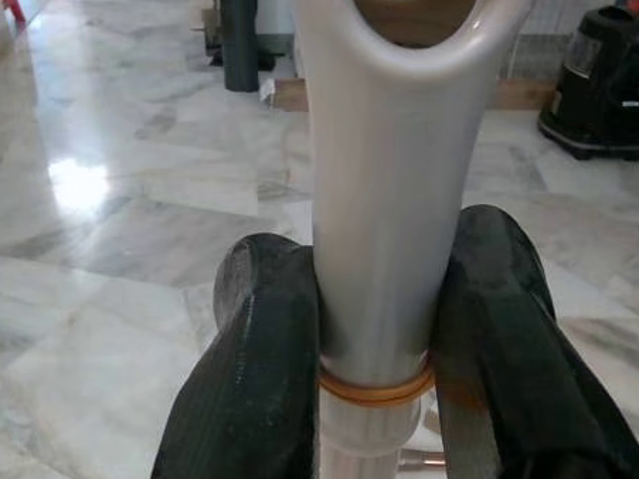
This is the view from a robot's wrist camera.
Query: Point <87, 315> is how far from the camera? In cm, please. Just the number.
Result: 121
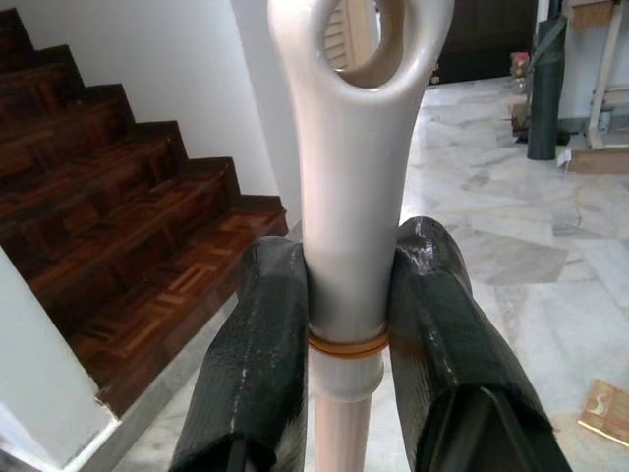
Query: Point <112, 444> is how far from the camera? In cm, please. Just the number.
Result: 97
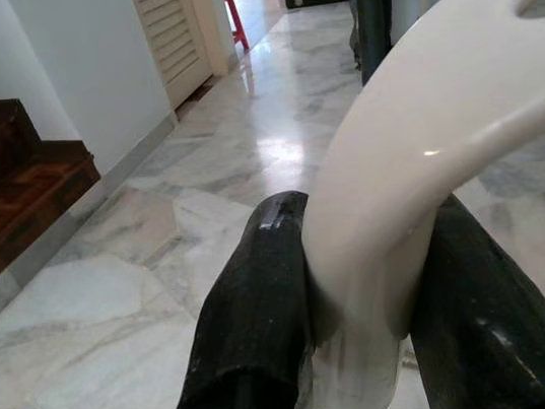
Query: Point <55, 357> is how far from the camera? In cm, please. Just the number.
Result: 108
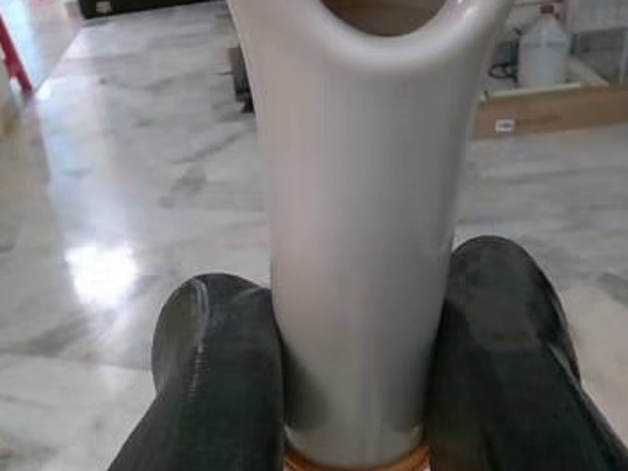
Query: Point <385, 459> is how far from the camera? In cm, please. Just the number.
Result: 9
